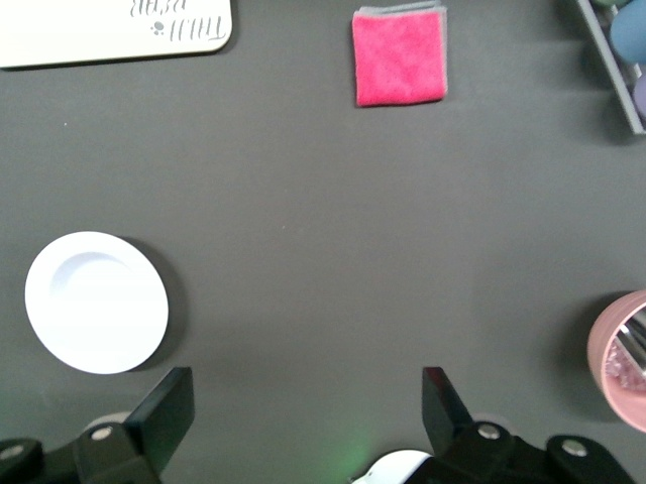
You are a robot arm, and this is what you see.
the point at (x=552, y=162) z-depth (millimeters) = 539
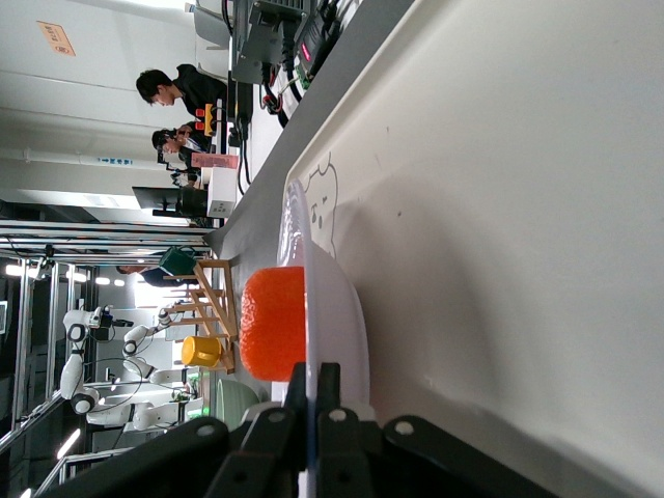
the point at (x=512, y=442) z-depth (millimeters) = 126
